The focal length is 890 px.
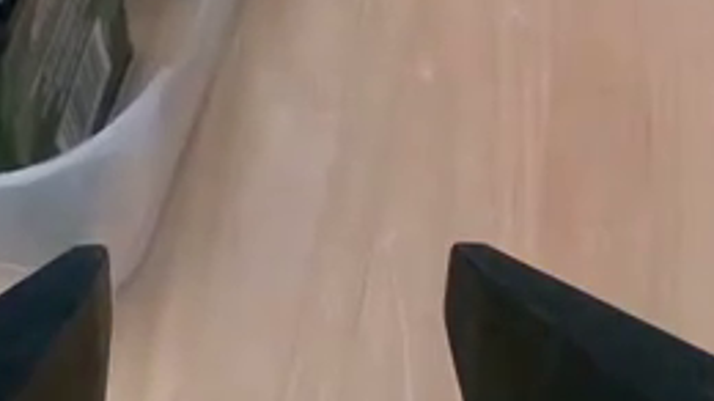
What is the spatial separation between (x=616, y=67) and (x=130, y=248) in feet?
0.405

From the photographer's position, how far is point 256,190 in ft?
0.636

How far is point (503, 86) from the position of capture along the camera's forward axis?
0.217 meters

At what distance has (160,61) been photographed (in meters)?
0.200

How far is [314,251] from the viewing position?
19.0 centimetres

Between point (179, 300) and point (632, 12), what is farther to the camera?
point (632, 12)

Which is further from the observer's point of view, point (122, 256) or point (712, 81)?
point (712, 81)

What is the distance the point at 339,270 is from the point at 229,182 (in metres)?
0.030

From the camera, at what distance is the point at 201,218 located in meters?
0.189

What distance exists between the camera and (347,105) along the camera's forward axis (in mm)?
207

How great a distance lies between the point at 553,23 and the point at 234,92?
8.1 cm

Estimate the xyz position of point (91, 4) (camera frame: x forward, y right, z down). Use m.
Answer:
(0.146, -0.045, -0.034)

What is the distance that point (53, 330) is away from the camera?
0.080m

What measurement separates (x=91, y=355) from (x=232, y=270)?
0.303 ft

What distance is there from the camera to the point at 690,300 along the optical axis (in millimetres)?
201

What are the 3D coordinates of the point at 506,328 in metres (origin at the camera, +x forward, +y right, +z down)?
(0.092, 0.014, 0.012)

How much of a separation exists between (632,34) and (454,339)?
14.4 cm

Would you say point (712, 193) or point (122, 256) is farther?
point (712, 193)

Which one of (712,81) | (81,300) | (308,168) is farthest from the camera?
(712,81)

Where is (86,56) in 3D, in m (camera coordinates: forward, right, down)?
(0.154, -0.049, -0.026)

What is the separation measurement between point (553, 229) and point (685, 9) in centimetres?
7.4

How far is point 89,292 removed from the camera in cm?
9.2

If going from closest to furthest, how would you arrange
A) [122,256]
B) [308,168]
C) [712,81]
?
[122,256] → [308,168] → [712,81]
